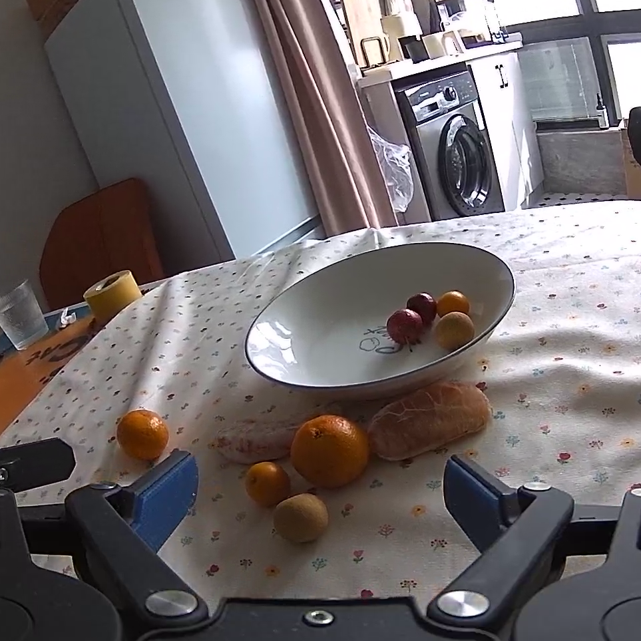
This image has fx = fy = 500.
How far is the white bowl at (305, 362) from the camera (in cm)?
36.0
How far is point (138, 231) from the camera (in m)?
1.190
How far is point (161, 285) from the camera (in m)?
0.707
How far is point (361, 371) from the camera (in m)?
0.357
